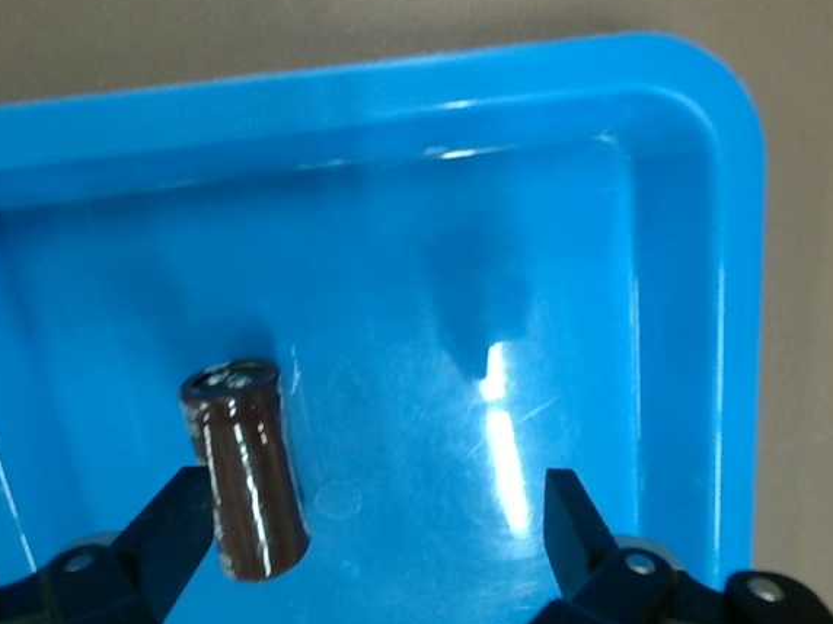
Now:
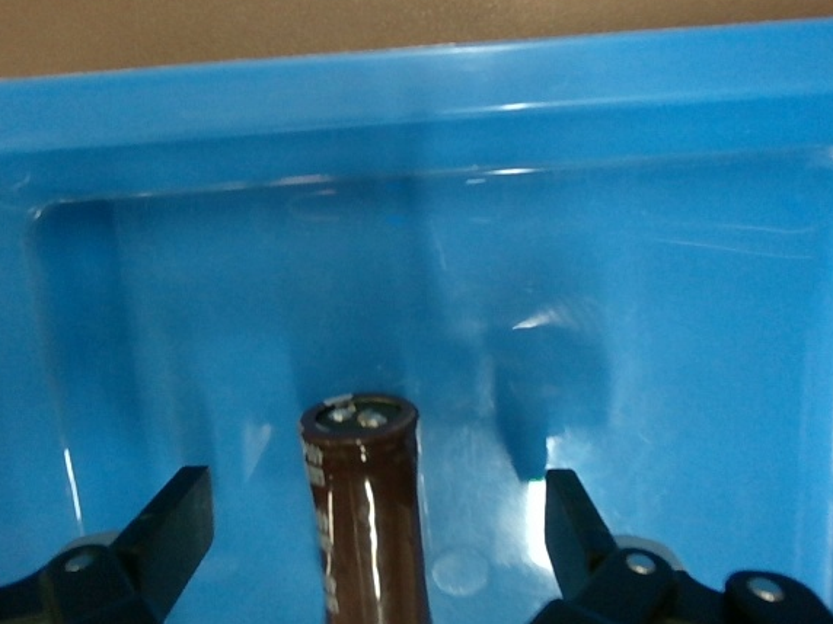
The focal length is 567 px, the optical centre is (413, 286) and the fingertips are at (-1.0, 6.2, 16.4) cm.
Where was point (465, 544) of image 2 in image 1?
[339, 476]
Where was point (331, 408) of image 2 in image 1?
[208, 374]
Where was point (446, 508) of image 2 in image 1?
[320, 446]
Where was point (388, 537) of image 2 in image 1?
[260, 473]
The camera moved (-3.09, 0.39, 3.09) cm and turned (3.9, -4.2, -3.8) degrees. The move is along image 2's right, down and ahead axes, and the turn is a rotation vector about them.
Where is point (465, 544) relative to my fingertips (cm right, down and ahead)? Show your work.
Match in image 1: (339, 476)
Lens distortion: small
With the camera's turn undone = (339, 476) rotated by (-3.9, 4.2, 3.8) degrees = (366, 514)
Parallax in x = 366 − 465 = -99 px
Pixels from centre = 366 − 413 = -47 px
Depth = (focal length × move right − pixels from centre × move ahead) ÷ parallax = (567 × (-3.09) − (-47) × 3.09) ÷ (-99) = (-1752.03 − (-145.23)) ÷ (-99) = -1606.8 ÷ (-99) = 16.2 cm
Right of the camera = (x − centre x) × depth ÷ focal length = (465 − 413) × 16.2 ÷ 567 = 1.5 cm
Down from the camera = (y − centre y) × depth ÷ focal length = (544 − 286) × 16.2 ÷ 567 = 7.4 cm
Offset = (right, down, depth) − fingertips = (1.5, 7.4, 16.2) − (-1.0, 6.2, 16.4) = (2.5, 1.2, -0.2) cm
If I closed now, would that point be between the fingertips? maybe
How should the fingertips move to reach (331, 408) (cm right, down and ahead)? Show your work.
Match in image 1: (208, 374)
Lens distortion: small
With the camera's turn undone = (208, 374) rotated by (-3.9, 4.2, 3.8) degrees = (245, 399)
Parallax in x = 245 − 331 = -86 px
Pixels from centre = 245 − 413 = -168 px
Depth = (focal length × move right − pixels from centre × move ahead) ÷ parallax = (567 × (-3.09) − (-168) × 3.09) ÷ (-86) = (-1752.03 − (-519.12)) ÷ (-86) = -1232.91 ÷ (-86) = 14.3 cm
Right of the camera = (x − centre x) × depth ÷ focal length = (331 − 413) × 14.3 ÷ 567 = -2.1 cm
Down from the camera = (y − centre y) × depth ÷ focal length = (408 − 286) × 14.3 ÷ 567 = 3.1 cm
Offset = (right, down, depth) − fingertips = (-2.1, 3.1, 14.3) − (-1.0, 6.2, 16.4) = (-1.1, -3.1, -2.1) cm
If I closed now, would that point be between the fingertips? no
